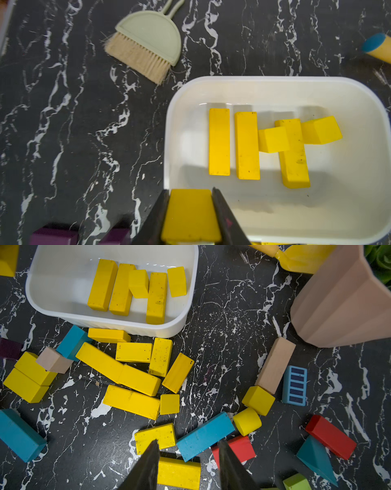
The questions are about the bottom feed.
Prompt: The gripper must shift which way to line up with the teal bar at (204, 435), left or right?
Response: Right.

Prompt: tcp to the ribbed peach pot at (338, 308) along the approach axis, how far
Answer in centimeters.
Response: 11.7 cm.

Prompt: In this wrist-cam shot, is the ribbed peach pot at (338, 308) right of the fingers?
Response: Yep.

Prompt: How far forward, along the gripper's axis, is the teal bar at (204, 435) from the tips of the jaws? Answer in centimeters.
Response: 8.4 cm.

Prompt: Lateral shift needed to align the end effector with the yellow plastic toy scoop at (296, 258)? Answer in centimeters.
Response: Right by 20.1 cm.

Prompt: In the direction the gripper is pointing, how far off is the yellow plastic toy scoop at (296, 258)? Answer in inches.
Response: 10.3 in.

